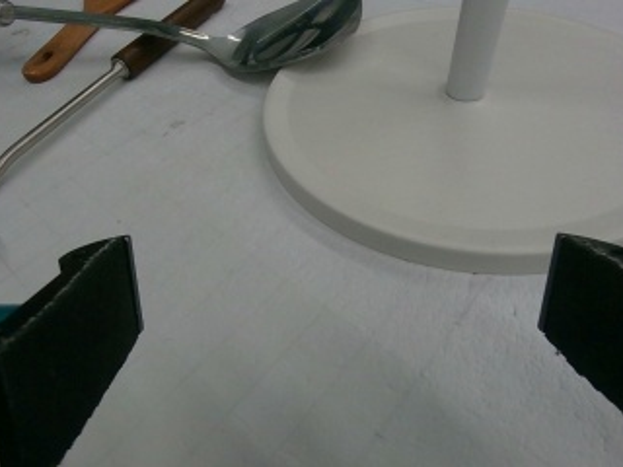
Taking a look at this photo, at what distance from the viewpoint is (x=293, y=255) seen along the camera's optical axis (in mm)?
172

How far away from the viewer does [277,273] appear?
167mm

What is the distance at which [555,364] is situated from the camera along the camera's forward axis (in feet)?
0.443

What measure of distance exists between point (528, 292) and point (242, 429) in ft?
0.354

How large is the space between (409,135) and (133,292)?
0.149 m

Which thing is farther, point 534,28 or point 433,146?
point 534,28

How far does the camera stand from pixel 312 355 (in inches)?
5.65

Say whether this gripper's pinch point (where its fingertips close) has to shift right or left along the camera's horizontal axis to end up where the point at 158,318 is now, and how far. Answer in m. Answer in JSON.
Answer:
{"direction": "left", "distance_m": 0.062}

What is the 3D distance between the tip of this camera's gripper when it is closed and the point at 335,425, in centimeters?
5.4

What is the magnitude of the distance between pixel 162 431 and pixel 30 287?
91 mm

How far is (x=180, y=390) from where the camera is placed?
139 millimetres

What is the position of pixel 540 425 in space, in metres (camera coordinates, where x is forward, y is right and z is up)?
(0.124, 0.066, -0.055)

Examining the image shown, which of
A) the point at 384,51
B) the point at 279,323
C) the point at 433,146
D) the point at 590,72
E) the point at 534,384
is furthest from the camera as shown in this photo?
the point at 384,51

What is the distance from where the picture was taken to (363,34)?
0.269m

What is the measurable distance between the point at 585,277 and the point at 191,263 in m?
0.137

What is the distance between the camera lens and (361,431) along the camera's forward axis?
0.127 metres

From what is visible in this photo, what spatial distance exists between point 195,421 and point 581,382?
0.391ft

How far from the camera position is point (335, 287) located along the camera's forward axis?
161mm

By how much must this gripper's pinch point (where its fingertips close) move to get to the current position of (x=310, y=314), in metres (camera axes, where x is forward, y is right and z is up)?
(0.041, -0.005, -0.023)

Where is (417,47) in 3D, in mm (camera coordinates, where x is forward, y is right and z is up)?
(251, 62, 110)

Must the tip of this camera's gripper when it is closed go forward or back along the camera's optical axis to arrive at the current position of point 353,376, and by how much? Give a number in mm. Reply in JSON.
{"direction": "forward", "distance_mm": 25}

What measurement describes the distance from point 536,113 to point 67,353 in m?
0.210

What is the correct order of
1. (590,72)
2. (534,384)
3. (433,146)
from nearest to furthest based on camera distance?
(534,384)
(433,146)
(590,72)

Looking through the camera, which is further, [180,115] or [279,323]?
[180,115]

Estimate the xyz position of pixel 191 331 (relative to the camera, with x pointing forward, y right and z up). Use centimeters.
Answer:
(15.3, -4.4, -3.6)

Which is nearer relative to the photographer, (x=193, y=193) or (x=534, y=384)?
(x=534, y=384)

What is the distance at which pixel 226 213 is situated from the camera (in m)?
0.191
